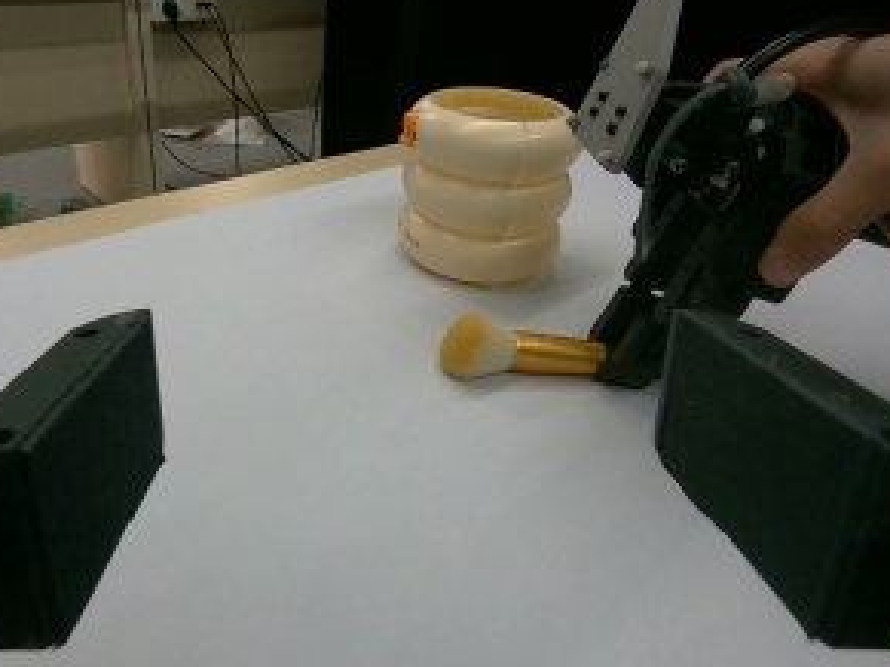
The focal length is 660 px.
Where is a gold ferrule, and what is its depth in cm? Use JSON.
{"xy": [548, 353], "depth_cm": 32.2}
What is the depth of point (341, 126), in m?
1.366
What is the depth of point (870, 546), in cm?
6.6
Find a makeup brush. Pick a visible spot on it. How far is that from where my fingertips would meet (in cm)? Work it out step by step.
Where the fingertips would meet: pixel (417, 337), depth: about 11.2 cm
Makeup brush: pixel (484, 350), depth: about 31.1 cm
Ahead = object depth - fingertip depth = 31.1 - 11.2 = 19.9 cm
Right of the fingertips: about 5.0 cm
Down from the fingertips: about 1.8 cm
Total distance = sqrt(ahead^2 + right^2 + down^2) = sqrt(19.9^2 + 5.0^2 + 1.8^2) = 20.6 cm
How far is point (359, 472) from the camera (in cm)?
26.5
